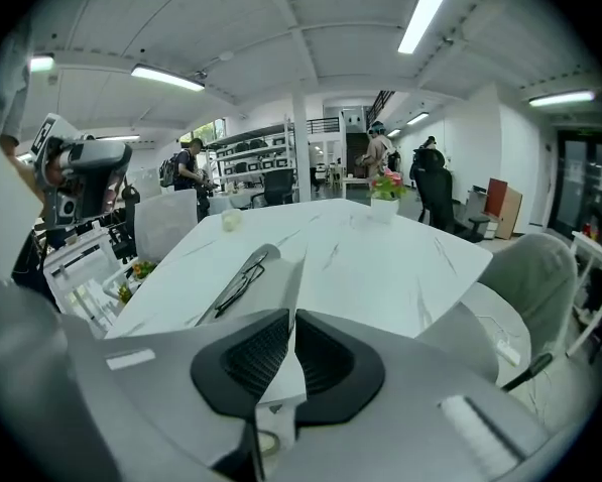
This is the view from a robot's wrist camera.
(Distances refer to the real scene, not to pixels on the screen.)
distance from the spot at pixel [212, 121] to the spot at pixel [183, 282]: 4.89 meters
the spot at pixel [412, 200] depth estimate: 3.59 meters
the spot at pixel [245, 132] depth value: 2.54 meters
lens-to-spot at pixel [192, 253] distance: 0.31 meters
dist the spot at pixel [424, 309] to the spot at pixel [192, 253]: 0.44 meters
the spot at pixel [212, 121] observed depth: 3.08 meters
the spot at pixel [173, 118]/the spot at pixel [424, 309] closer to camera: the spot at pixel [424, 309]
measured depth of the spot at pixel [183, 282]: 0.22 meters
